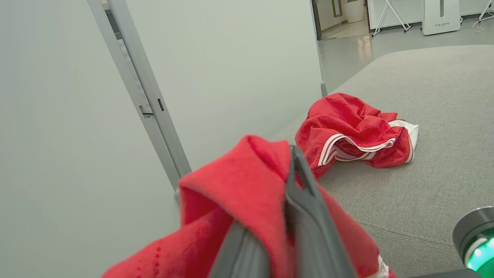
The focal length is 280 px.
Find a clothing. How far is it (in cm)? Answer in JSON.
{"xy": [349, 132], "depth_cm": 47.6}
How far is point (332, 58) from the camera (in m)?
3.035
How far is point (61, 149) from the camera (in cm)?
59.3
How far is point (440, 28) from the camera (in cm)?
293.4
